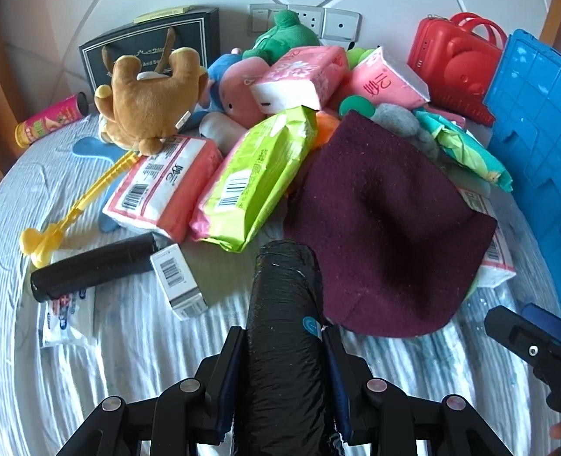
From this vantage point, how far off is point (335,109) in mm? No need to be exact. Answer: 311
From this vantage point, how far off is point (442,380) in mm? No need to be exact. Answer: 197
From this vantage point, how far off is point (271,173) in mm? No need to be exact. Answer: 219
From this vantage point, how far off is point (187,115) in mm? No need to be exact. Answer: 250
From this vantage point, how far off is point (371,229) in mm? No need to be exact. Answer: 218
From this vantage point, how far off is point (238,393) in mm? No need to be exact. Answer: 85
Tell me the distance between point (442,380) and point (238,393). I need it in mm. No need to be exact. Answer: 225
